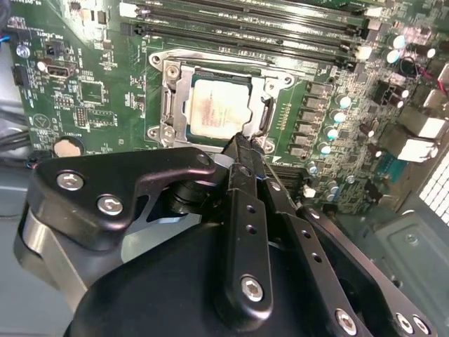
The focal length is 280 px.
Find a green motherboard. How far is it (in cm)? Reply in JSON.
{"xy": [100, 64], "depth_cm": 19.0}
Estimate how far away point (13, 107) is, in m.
0.22
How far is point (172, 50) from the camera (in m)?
0.19
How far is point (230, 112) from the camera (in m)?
0.20
